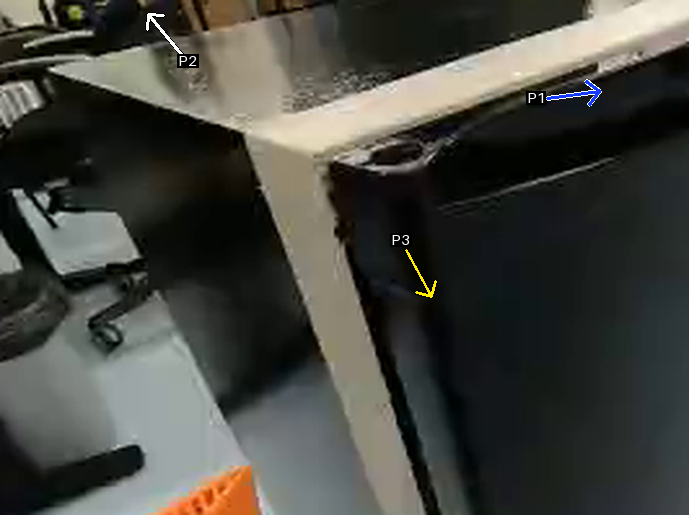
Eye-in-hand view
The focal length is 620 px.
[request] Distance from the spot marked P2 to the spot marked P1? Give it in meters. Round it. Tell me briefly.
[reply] Going straight from the spot marked P1 to the spot marked P2 covers 1.50 m.
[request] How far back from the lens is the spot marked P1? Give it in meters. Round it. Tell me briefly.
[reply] Seen from the camera, the spot marked P1 lies at a depth of 0.19 m.
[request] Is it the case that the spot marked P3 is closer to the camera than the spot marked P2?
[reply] Yes.
